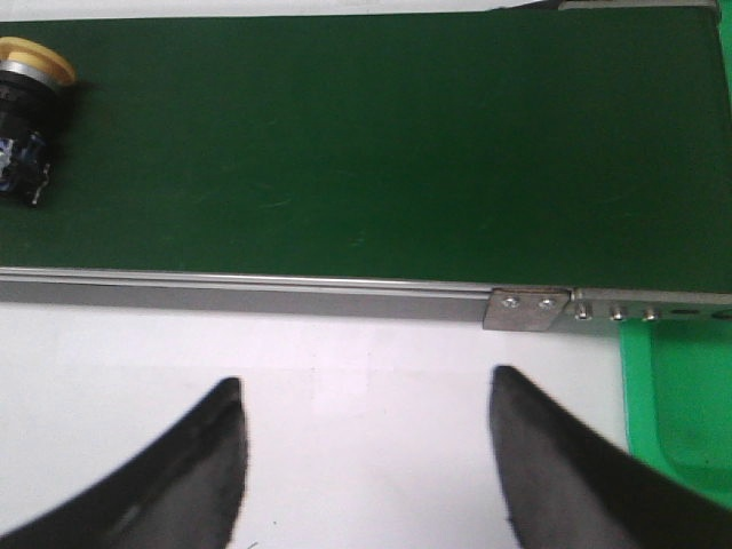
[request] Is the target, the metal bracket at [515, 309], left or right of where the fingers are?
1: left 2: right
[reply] 2
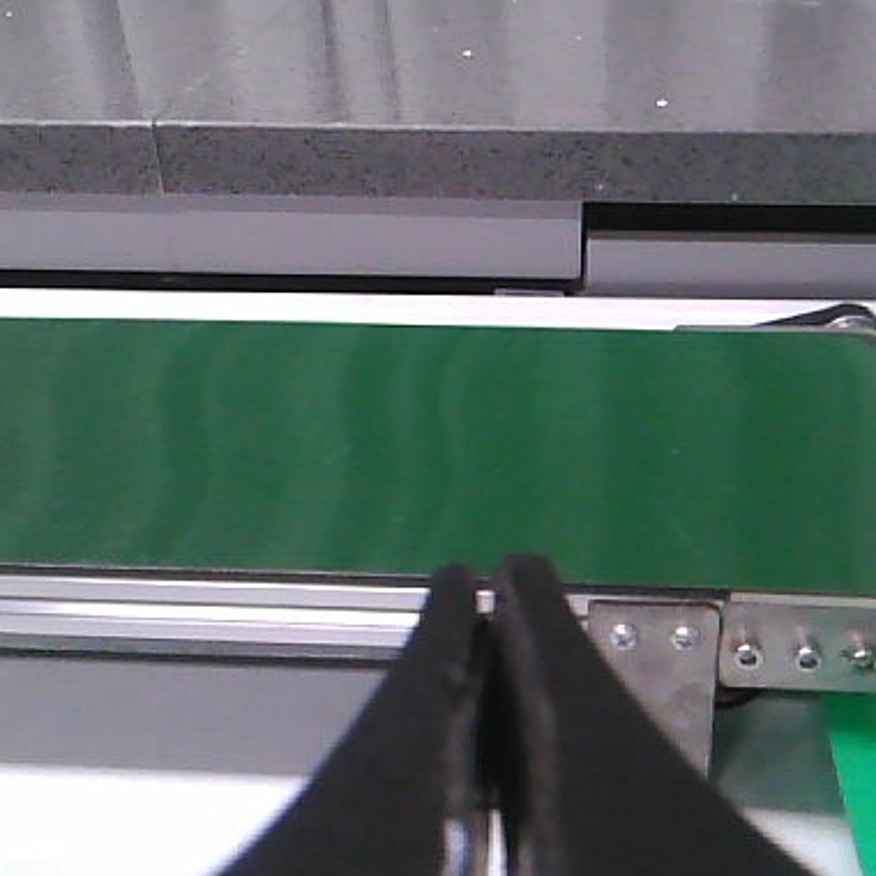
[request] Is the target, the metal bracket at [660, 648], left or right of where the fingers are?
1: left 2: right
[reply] 2
